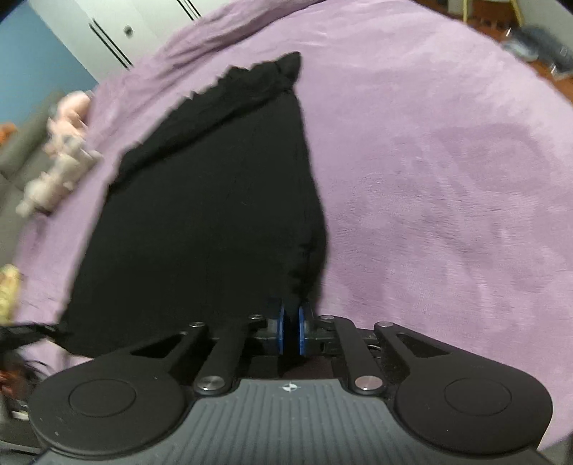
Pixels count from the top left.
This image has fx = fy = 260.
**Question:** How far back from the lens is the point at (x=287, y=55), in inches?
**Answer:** The camera is 15.3 inches from the point at (x=287, y=55).

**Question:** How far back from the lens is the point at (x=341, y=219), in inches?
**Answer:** The camera is 7.1 inches from the point at (x=341, y=219).

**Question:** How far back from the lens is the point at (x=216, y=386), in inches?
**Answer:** The camera is 2.1 inches from the point at (x=216, y=386).

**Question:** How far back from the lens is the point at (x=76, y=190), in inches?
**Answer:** The camera is 30.9 inches from the point at (x=76, y=190).

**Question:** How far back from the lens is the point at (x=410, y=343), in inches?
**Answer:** The camera is 3.0 inches from the point at (x=410, y=343).

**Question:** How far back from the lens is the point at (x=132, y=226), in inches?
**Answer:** The camera is 12.8 inches from the point at (x=132, y=226).

